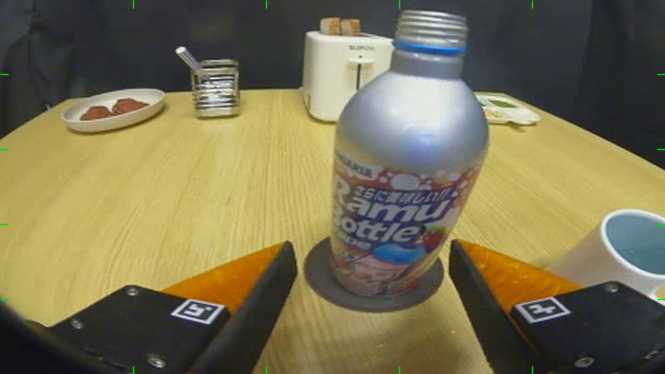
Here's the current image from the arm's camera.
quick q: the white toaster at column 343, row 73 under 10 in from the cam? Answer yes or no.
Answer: no
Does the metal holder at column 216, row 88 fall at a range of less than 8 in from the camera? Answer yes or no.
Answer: no
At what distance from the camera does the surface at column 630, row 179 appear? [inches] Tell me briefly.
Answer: About 12.1 in from the camera.
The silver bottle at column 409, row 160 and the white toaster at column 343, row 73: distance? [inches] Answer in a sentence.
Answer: I get 13.4 in.
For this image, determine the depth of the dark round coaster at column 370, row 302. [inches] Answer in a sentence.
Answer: It's roughly 7.2 in from the lens.
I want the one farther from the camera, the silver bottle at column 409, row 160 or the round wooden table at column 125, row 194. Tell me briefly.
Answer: The round wooden table, by depth.
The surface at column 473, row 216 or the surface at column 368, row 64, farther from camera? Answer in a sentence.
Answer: The surface at column 368, row 64 is the more distant one.
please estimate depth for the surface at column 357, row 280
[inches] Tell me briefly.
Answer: About 6.8 in.
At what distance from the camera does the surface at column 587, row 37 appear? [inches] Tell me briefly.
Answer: 24.8 in or so.
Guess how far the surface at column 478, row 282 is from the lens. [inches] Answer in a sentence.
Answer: I'd say 4.3 in.
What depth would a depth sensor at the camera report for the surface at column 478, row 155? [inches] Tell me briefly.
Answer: 4.4 in.
